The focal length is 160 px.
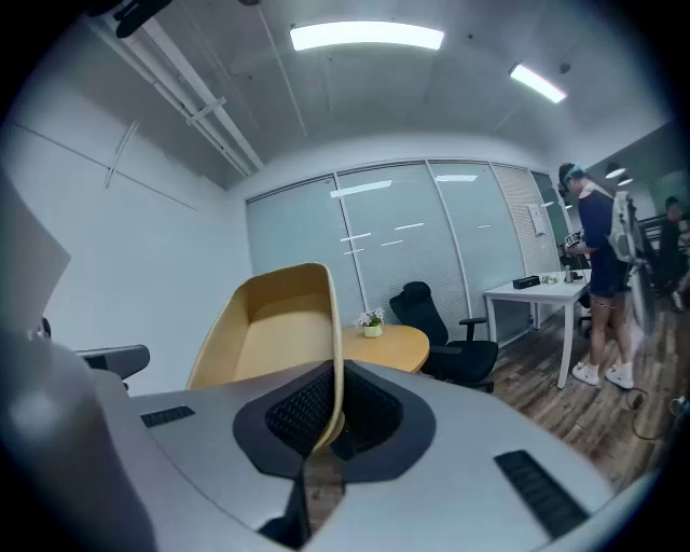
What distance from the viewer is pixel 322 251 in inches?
60.46

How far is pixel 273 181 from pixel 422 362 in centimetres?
202.7

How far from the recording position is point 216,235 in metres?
1.315

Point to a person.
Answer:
(598, 271)

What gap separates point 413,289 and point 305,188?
4.755ft

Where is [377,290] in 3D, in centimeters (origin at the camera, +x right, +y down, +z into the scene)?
(31.8, 10.4, 150.7)

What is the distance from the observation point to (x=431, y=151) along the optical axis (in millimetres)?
1497

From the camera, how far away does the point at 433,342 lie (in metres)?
1.238

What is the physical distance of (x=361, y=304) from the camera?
1515 millimetres

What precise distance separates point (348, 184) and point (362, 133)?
761 millimetres

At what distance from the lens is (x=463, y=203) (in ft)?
4.876

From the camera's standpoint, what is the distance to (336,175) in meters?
1.534

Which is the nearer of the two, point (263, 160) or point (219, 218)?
point (219, 218)

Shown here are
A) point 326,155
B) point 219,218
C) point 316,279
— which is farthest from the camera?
point 326,155

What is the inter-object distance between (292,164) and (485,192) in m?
2.310

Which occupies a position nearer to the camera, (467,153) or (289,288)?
(289,288)

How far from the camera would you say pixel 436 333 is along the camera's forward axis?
1256 mm

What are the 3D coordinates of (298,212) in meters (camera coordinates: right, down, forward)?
(-0.464, -0.675, 1.550)
